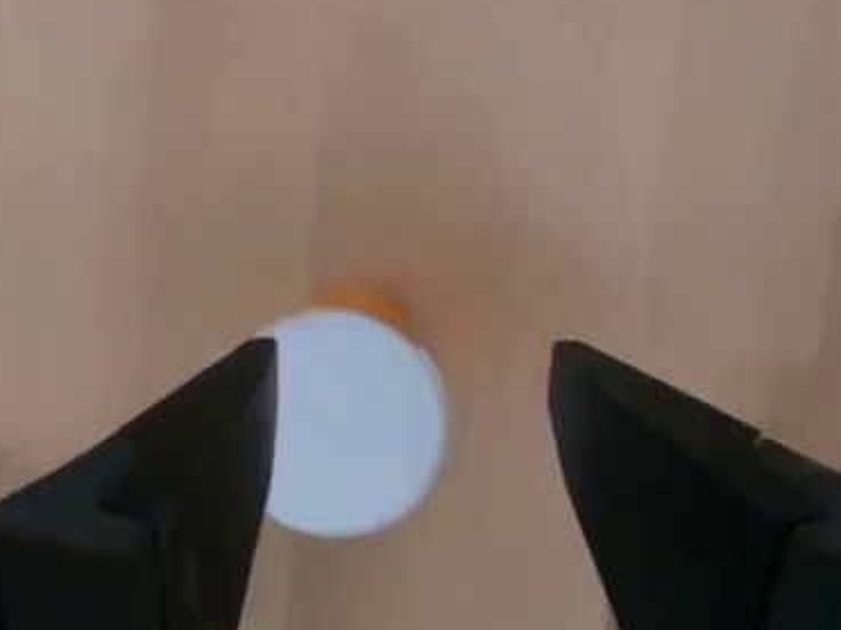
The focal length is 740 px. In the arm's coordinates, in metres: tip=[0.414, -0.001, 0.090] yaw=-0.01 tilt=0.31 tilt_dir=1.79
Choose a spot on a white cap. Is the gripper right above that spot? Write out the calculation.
White cap: pixel (345, 424)
Going straight down, the gripper lands at: (418, 352)
Gap right in the image ≈ -0.015 m
Gap up in the image ≈ -0.015 m
Image right, in the arm's axes = (cos(yaw), sin(yaw)) = (cos(-0.01), sin(-0.01)) = (1.000, -0.010)
Image up, in the arm's axes = (-sin(yaw), cos(yaw)) = (0.010, 1.000)
Move = gap right * image right + gap up * image up = -0.015 * (1.000, -0.010) + (-0.015) * (0.010, 1.000) = (-0.015, -0.015) m
Goal = tip + move = (0.414, -0.001) + (-0.015, -0.015) = (0.399, -0.016) m
Length of the move = sqrt((-0.015)^2 + (-0.015)^2) = 0.021 m
Lined up (within 0.02 m)? 0.021 >= 0.02, so no
